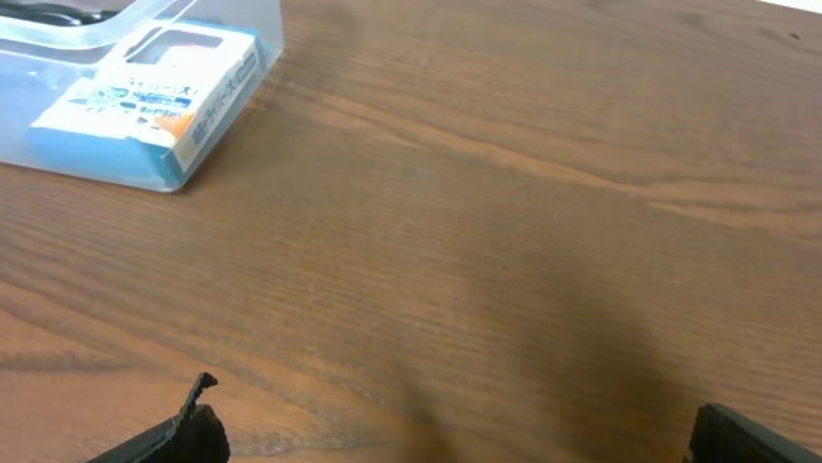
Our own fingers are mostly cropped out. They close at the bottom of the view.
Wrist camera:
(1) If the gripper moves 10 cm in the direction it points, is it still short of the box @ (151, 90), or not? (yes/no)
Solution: Yes
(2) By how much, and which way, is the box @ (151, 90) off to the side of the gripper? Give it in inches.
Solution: To line the gripper up with the box @ (151, 90), it needs to move 6.9 in to the left.
